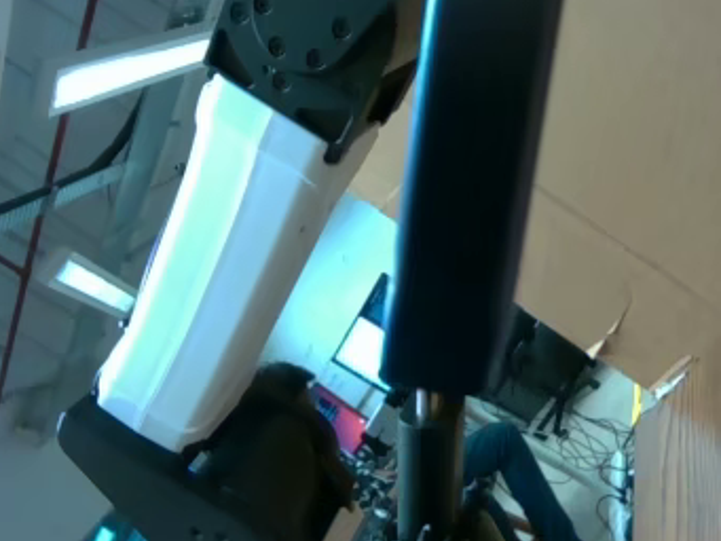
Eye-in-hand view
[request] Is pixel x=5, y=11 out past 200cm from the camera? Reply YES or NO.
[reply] YES
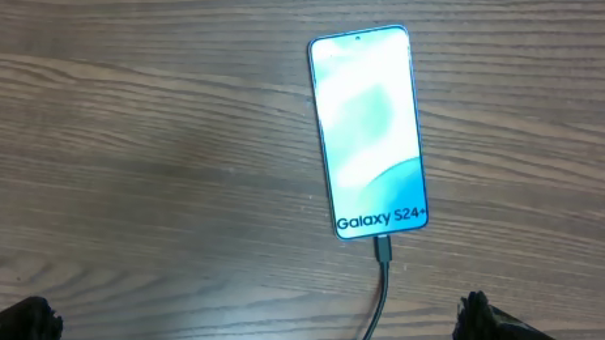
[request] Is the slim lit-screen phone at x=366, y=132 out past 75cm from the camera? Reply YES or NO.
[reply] NO
